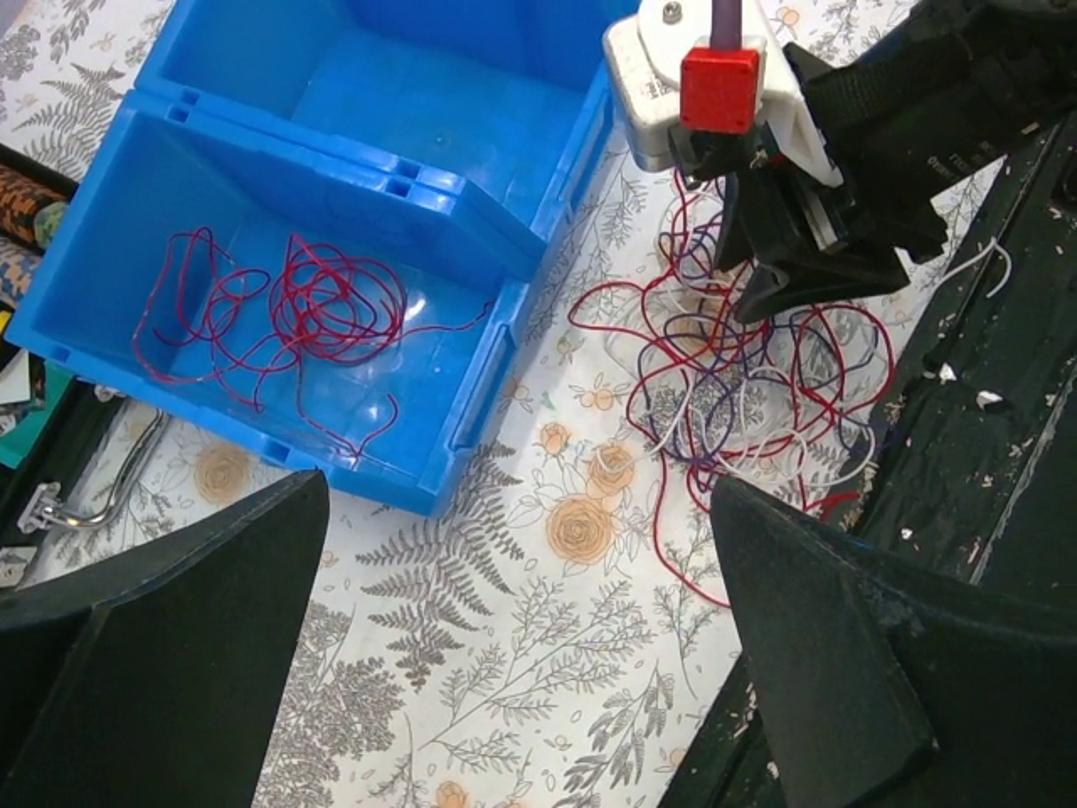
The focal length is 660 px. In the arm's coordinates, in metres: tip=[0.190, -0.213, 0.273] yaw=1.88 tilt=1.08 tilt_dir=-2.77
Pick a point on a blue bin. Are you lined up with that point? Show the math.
Blue bin: at (424, 135)
Going straight down, the gripper lands at: (574, 525)
Gap right in the image ~ -0.098 m
Gap up in the image ~ 0.263 m
Image right, in the arm's axes = (cos(yaw), sin(yaw)) = (cos(1.88), sin(1.88)) = (-0.304, 0.953)
Image up, in the arm's axes = (-sin(yaw), cos(yaw)) = (-0.953, -0.304)
Move = gap right * image right + gap up * image up = -0.098 * (-0.304, 0.953) + 0.263 * (-0.953, -0.304) = (-0.221, -0.173) m
Goal = tip + move = (0.190, -0.213) + (-0.221, -0.173) = (-0.031, -0.386) m
Length of the move = sqrt((-0.221)**2 + (-0.173)**2) = 0.281 m
Lined up (within 0.02 m)? 0.281 >= 0.02, so no
